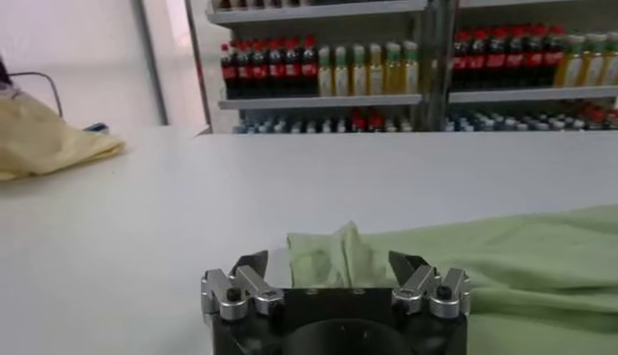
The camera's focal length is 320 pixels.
Pixel (305, 22) and pixel (399, 145) differ in depth, and the closer of them is pixel (399, 145).
Looking at pixel (586, 104) and pixel (382, 135), the one further back is pixel (586, 104).
The estimated depth of pixel (449, 110) from the camera is 1.57 m.
Measured from the camera, pixel (12, 192) is 0.45 m away.
The depth of pixel (266, 79) is 1.40 m.
